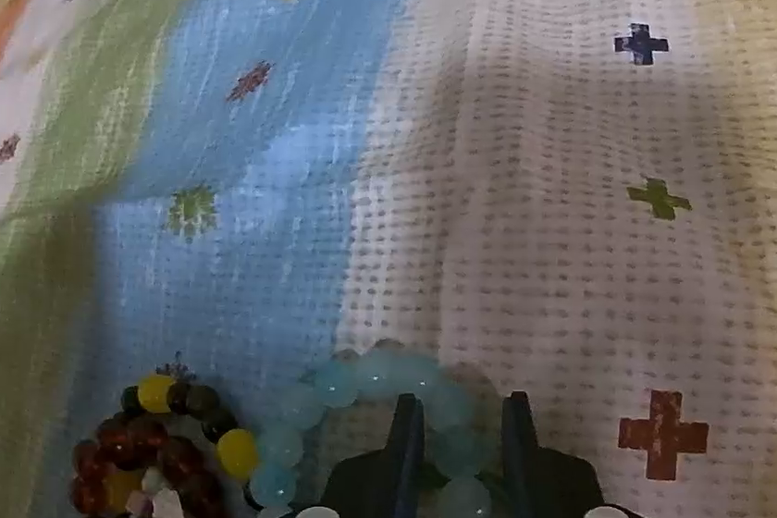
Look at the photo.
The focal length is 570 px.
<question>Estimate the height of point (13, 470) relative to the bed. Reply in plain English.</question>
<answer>Measured up from the bed, point (13, 470) is at 0mm.</answer>
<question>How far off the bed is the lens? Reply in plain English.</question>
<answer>The lens's height over the bed is 126mm.</answer>
